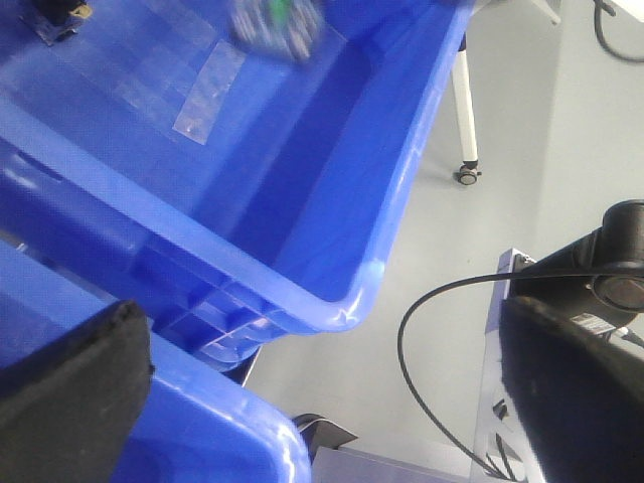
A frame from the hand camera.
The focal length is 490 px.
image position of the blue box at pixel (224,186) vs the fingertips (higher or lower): Higher.
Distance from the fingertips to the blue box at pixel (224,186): 32.9 cm.
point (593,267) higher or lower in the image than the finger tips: Higher.
